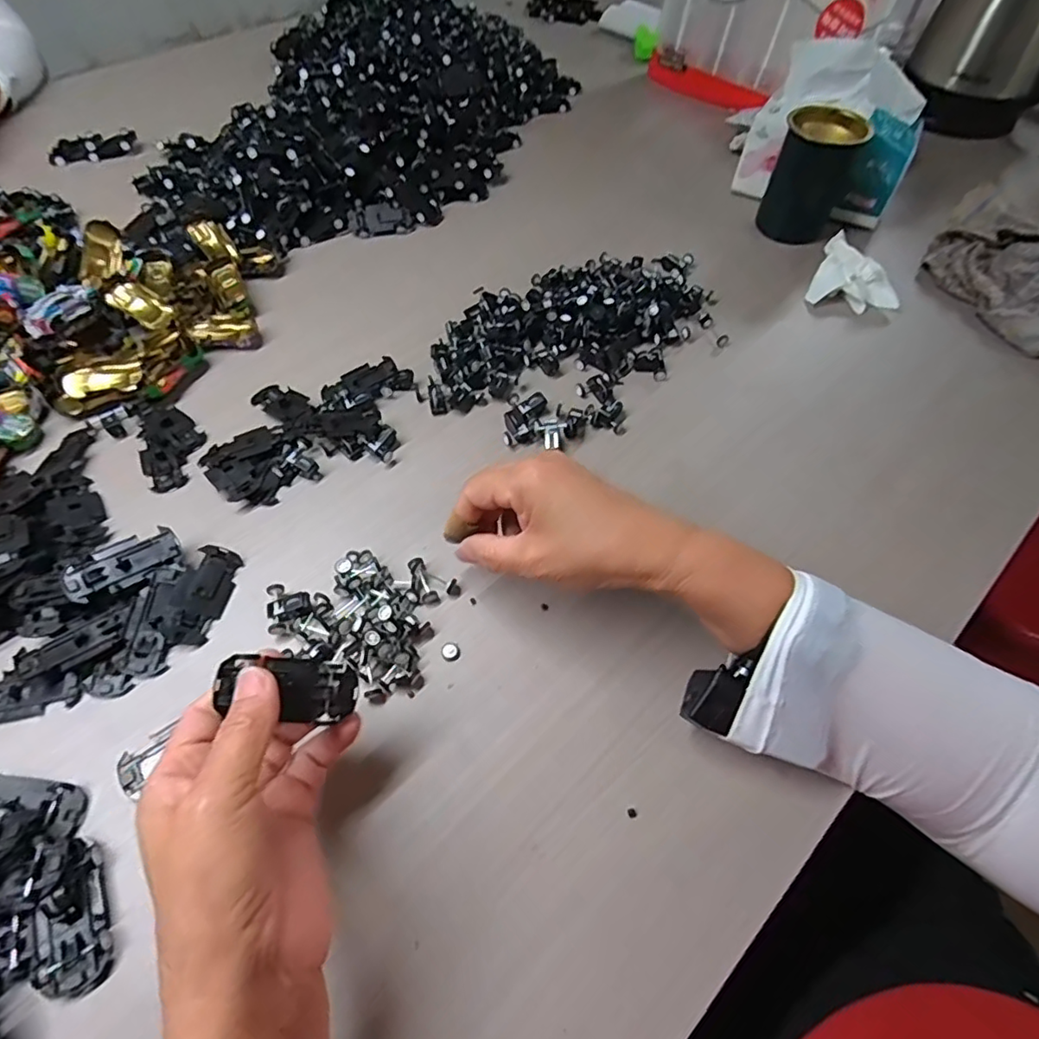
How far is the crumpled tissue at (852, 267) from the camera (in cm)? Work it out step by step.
Edge pixels: (804, 298), (898, 298)
True size ~ 9.2 cm
Size in pixels = 898 - 804 = 94 px
Focal length ~ 570 px
Depth = focal length * true size / size in pixels = 570 * 9.2 / 94 = 55.8 cm
